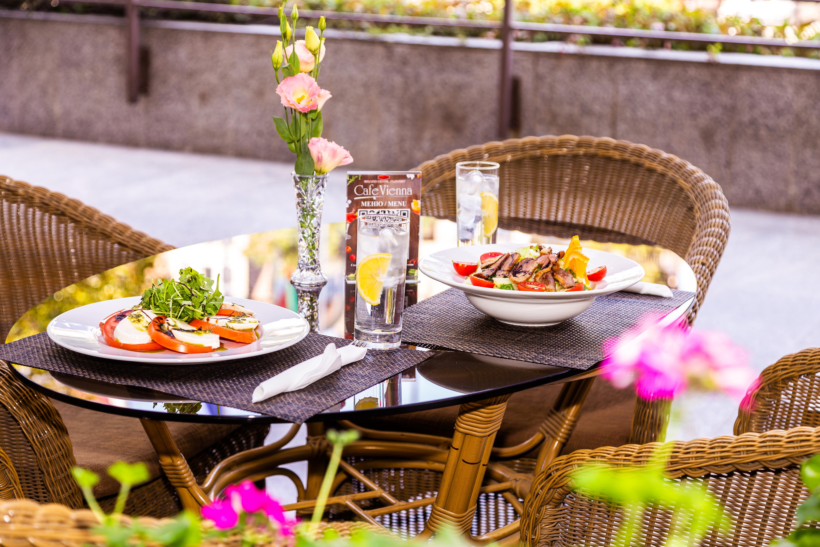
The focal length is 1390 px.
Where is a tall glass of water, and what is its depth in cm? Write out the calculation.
Position in the image: (381, 279)
Endpoints: (376, 348), (385, 215)
Size in pixels = sqrt((385 - 376)**2 + (348 - 215)**2) = 133 px
Actual size ~ 14.5 cm
Distance from the camera = focal length * actual size / size in pixels = 1390 * 14.5 / 133 = 151.5 cm
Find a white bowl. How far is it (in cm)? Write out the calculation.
Position in the image: (526, 299)
Endpoints: (419, 268), (642, 278)
Size in pixels = sqrt((642 - 419)**2 + (278 - 268)**2) = 223 px
Actual size ~ 25.8 cm
Distance from the camera = focal length * actual size / size in pixels = 1390 * 25.8 / 223 = 160.8 cm
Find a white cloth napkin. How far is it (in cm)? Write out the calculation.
Position in the image: (308, 371)
Endpoints: (251, 398), (366, 348)
Size in pixels = sqrt((366 - 251)**2 + (398 - 348)**2) = 125 px
Actual size ~ 12.9 cm
Distance from the camera = focal length * actual size / size in pixels = 1390 * 12.9 / 125 = 143.4 cm
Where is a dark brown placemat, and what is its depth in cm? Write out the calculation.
Position in the image: (530, 340)
Endpoints: (402, 333), (692, 296)
Size in pixels = sqrt((692 - 402)**2 + (333 - 296)**2) = 292 px
Actual size ~ 34.0 cm
Distance from the camera = focal length * actual size / size in pixels = 1390 * 34.0 / 292 = 161.8 cm
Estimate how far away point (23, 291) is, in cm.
205.6
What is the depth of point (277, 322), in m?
1.576
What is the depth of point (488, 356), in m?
1.537
